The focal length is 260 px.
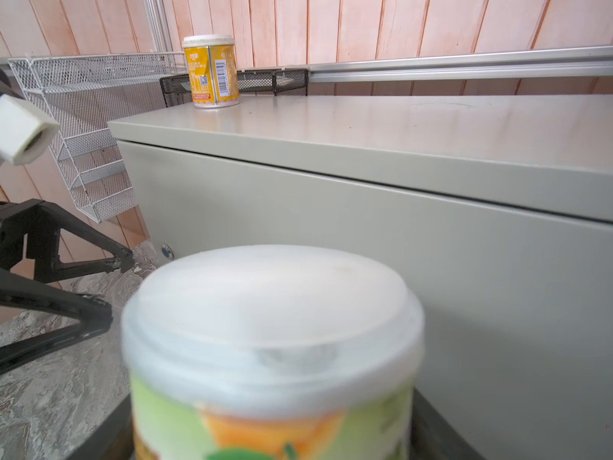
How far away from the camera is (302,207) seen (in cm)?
20.7

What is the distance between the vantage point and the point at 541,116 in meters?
0.214

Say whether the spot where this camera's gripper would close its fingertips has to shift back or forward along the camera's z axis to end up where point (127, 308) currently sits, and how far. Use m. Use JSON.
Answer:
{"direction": "back", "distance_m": 0.029}

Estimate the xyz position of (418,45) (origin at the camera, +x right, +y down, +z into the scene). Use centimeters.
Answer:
(18.1, -28.4, 44.9)

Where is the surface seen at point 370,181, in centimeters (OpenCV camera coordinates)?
(3.9, -2.9, 17.1)

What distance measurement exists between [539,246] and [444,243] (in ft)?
0.131

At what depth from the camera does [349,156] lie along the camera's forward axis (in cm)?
16.9

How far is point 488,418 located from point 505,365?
0.057m

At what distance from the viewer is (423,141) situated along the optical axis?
0.171 m

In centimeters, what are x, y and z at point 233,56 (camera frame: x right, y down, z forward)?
(-9.5, -20.8, 31.5)

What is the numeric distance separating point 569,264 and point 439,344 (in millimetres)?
92

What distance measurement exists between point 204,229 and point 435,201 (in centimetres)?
23.5

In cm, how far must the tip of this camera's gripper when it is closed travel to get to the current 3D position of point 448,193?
13.0

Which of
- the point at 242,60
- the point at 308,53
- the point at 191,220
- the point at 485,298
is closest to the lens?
the point at 485,298

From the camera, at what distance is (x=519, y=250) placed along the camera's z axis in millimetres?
152

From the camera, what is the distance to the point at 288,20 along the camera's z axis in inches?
20.31

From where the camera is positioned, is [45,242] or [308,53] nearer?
[45,242]

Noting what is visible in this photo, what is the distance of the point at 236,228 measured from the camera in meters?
0.261

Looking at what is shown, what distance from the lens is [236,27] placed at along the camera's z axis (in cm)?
56.7

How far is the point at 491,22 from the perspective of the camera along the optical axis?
40.3 centimetres

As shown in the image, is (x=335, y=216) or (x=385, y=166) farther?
(x=335, y=216)

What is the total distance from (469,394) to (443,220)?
0.136 meters

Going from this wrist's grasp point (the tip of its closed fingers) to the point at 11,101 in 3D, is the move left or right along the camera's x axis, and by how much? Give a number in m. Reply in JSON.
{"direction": "left", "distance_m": 0.144}

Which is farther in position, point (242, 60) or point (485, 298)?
point (242, 60)

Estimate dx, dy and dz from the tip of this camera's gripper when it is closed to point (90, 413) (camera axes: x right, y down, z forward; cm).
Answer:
(-30.2, 20.5, 24.5)

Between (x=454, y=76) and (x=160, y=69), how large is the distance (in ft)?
2.174

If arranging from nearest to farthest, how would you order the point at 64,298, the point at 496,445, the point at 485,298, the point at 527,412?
the point at 64,298
the point at 485,298
the point at 527,412
the point at 496,445
